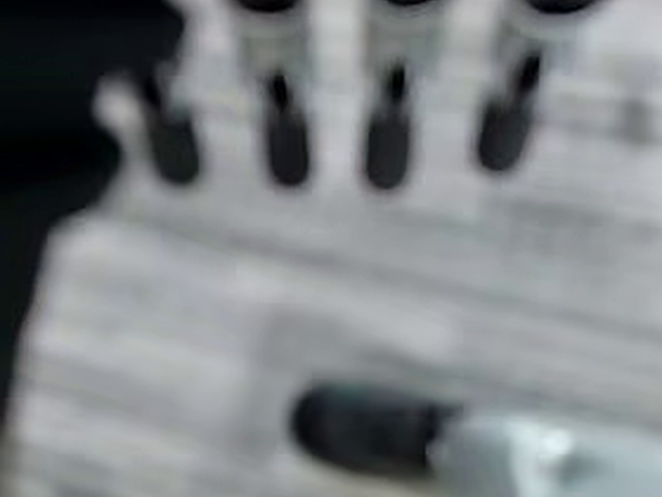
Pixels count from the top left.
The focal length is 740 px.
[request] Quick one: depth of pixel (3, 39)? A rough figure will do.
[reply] Close to 0.06 meters.
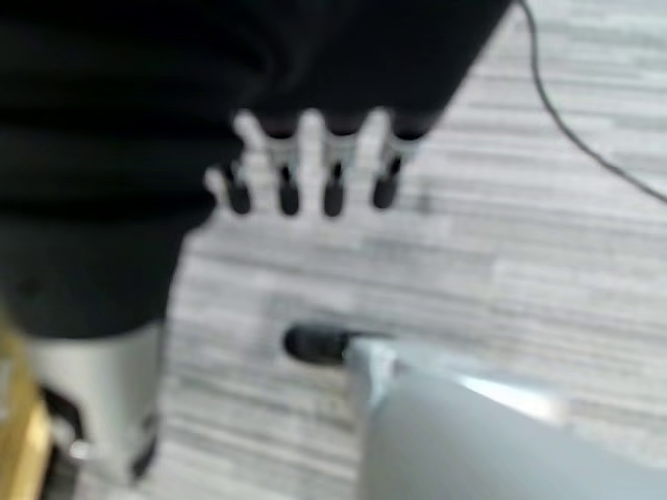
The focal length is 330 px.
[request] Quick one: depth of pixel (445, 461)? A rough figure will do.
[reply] Close to 0.13 meters.
